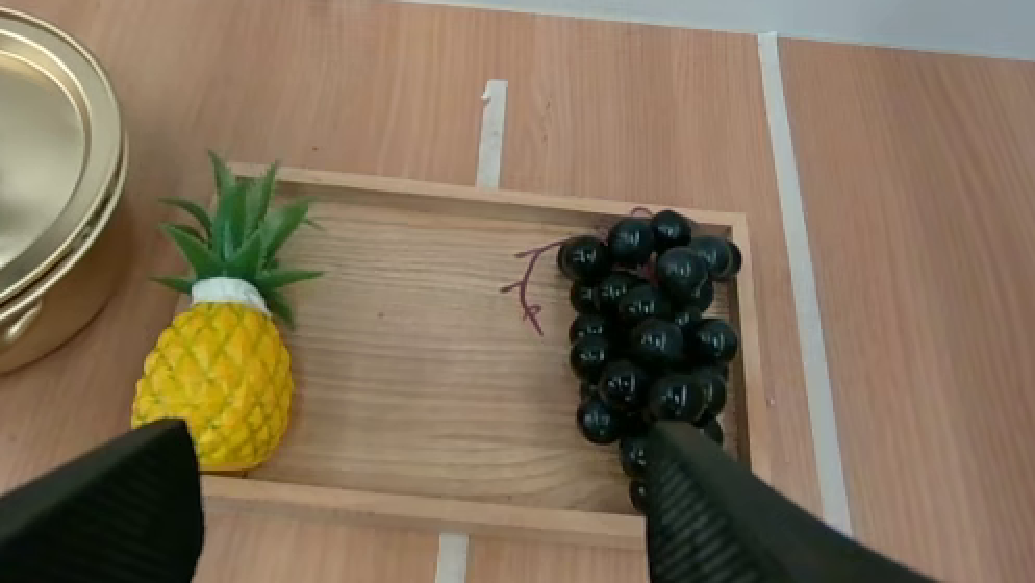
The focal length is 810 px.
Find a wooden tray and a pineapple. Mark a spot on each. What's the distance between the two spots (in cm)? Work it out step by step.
Wooden tray: pixel (436, 404), depth ≈ 35.9 cm
Pineapple: pixel (219, 365), depth ≈ 30.0 cm
Difference across the image ≈ 8.0 cm
Depth difference = 35.9 - 30.0 = 5.9 cm
Total distance = √(difference across the image² + depth difference²) = √(8.0² + 5.9²) = 9.9 cm
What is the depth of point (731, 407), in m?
0.366
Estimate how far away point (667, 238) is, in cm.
36.6
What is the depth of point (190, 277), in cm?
33.7
